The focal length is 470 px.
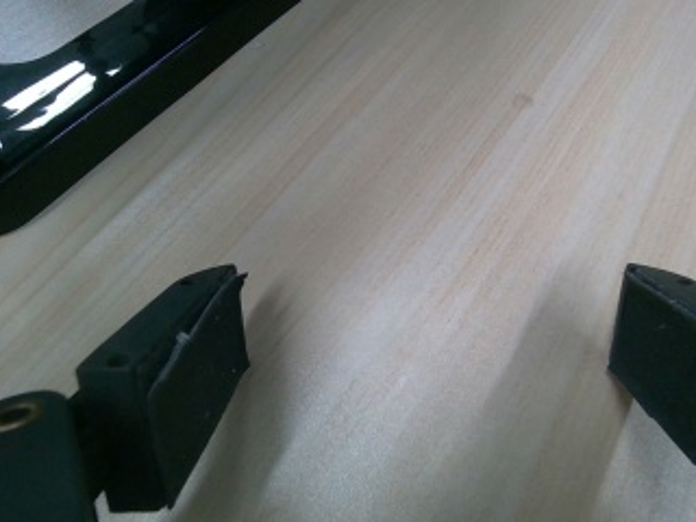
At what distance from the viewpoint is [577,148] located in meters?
0.13

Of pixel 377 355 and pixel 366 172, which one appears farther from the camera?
pixel 366 172

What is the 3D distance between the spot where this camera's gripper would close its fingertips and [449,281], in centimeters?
0.7

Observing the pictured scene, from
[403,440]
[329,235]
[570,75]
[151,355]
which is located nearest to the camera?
[151,355]

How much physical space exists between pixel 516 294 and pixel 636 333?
0.03 m

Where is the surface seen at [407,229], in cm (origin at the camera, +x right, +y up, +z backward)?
(1.5, 0.8, -11.9)

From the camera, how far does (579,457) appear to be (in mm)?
91

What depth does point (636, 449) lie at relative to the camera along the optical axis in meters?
0.09

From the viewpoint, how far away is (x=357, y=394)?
0.10 m

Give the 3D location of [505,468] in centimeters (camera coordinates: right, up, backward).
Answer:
(3.1, -4.1, -9.1)

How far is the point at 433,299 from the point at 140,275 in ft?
0.23

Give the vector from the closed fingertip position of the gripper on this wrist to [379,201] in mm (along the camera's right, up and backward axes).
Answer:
(-10, 23, -11)

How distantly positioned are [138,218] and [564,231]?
10.8 centimetres

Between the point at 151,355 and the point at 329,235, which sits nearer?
the point at 151,355

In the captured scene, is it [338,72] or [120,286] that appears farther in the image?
[338,72]

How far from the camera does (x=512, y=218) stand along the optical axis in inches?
4.67

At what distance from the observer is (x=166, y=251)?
0.389ft

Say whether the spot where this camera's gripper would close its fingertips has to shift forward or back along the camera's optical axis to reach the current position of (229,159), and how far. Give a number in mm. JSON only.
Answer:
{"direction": "forward", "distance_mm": 19}

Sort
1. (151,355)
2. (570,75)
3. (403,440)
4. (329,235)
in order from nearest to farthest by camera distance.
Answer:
(151,355), (403,440), (329,235), (570,75)

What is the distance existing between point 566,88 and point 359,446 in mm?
120

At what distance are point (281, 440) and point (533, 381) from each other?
5.5 cm

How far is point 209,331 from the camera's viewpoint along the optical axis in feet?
0.26

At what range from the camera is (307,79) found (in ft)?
0.48

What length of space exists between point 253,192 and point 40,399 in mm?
74

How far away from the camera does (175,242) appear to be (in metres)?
0.12

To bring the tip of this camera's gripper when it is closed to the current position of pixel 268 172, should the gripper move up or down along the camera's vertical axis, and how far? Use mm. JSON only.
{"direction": "up", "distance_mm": 31}

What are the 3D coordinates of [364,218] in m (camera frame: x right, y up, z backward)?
(0.004, 0.011, -0.121)
